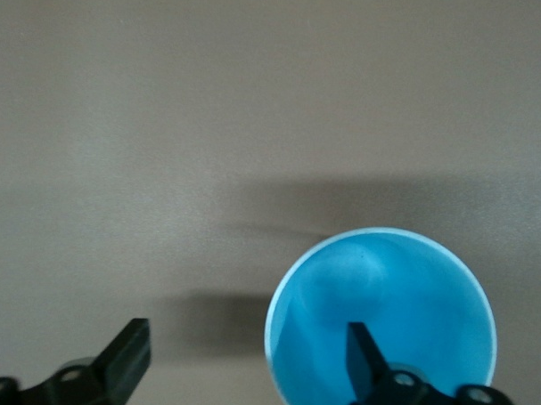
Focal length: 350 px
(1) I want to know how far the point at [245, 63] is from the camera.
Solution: Approximately 20.3 centimeters.
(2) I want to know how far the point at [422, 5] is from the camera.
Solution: Approximately 20.0 centimeters.
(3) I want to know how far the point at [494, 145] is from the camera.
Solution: Approximately 19.6 centimeters.
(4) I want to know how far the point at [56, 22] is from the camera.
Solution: Approximately 20.9 centimeters.
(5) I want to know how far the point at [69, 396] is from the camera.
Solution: Approximately 9.3 centimeters.
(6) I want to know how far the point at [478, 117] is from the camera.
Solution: Approximately 19.7 centimeters.
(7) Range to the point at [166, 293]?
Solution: 20.2 centimeters, roughly.
